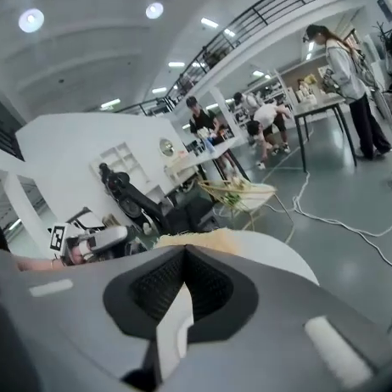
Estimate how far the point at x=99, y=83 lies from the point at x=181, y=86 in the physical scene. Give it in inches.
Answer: about 132.4 in
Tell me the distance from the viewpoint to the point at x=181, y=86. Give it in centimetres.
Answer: about 407.3 cm
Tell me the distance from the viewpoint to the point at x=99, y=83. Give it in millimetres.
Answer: about 3096 mm
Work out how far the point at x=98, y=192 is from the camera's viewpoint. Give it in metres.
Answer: about 2.276 m
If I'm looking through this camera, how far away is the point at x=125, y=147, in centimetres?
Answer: about 271.7 cm
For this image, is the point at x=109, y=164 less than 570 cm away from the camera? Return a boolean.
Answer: true
